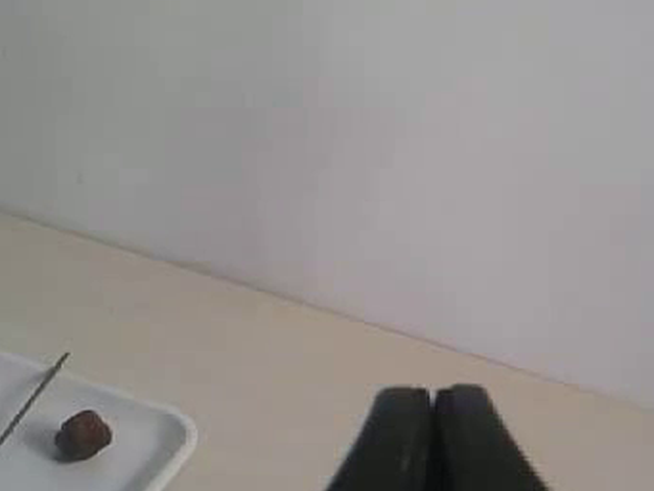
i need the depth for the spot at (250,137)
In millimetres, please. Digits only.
695
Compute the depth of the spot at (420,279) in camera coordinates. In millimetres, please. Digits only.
695
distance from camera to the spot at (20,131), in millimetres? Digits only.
749
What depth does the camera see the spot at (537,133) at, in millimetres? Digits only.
631
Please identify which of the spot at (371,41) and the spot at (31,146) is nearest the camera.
spot at (371,41)
